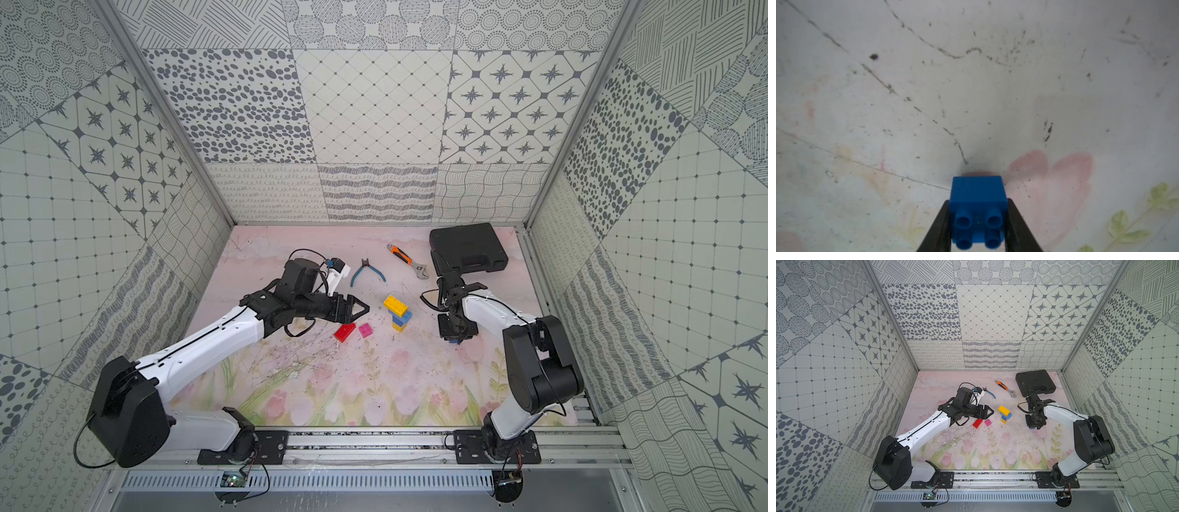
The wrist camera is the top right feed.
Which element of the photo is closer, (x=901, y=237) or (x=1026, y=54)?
(x=1026, y=54)

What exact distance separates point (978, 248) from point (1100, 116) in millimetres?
138

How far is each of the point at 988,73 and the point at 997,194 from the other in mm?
64

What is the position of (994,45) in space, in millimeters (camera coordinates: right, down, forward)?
(9, -40, 79)

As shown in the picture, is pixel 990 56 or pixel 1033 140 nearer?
pixel 990 56

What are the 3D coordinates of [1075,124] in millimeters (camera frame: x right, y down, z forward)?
(65, -1, 99)

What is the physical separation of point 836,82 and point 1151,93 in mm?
188

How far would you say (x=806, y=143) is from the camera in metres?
0.09

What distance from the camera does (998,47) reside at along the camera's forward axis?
8.0 cm

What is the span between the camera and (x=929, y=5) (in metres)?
0.07

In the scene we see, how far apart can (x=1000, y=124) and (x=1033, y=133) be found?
0.02 metres

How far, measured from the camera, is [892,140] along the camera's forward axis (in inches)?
3.71

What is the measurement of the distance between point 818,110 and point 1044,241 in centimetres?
19.2

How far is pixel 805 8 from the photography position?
6.8 centimetres

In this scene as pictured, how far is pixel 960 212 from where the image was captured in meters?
0.08

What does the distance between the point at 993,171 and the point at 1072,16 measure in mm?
97

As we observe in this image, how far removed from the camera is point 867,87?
82 mm

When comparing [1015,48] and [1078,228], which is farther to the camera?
[1078,228]

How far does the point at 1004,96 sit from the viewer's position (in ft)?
0.29

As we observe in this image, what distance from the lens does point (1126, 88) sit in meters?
0.09

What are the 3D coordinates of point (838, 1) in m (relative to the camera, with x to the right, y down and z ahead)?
(-0.065, -0.054, 0.068)
